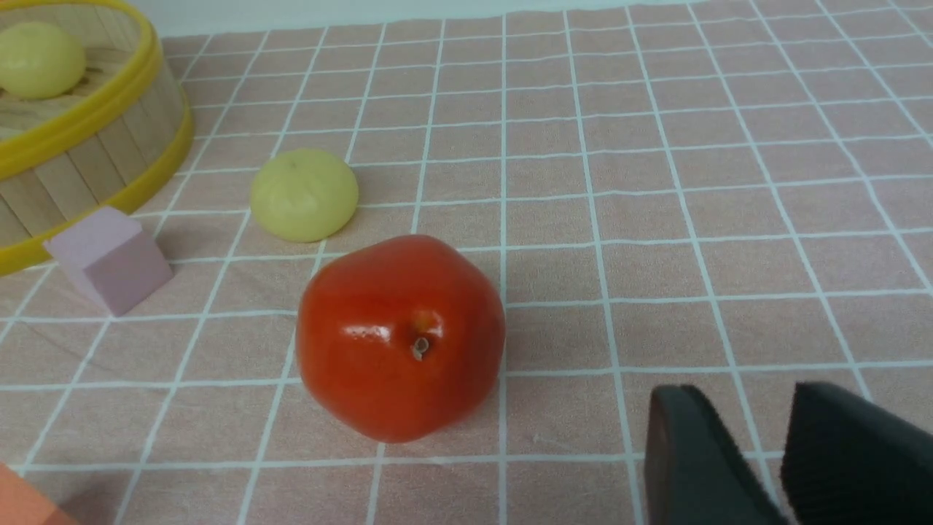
[request] If the large red fruit at column 399, row 337 and the pink block at column 108, row 256 traded places in a tray, with the large red fruit at column 399, row 337 moving to where the pink block at column 108, row 256 is, which way in the image would the large red fruit at column 399, row 337 move, left or right?
[reply] Left
[request] If I put my fingers on the left side of the pink block at column 108, row 256, from the camera's view, are they between the pink block at column 108, row 256 and the large red fruit at column 399, row 337?
[reply] No
[request] If you spun the picture half a turn, which of the large red fruit at column 399, row 337 or the pink block at column 108, row 256 would sit higher in the frame?
[reply] The large red fruit
[request] Turning the photo upside down by spinning it 180 degrees, on which side would the steamer basket at column 95, row 143 appear, left or right?
[reply] Right
[request] Looking at a transparency of this image from the side where it reads correctly, is the steamer basket at column 95, row 143 to the left or right?
[reply] Left
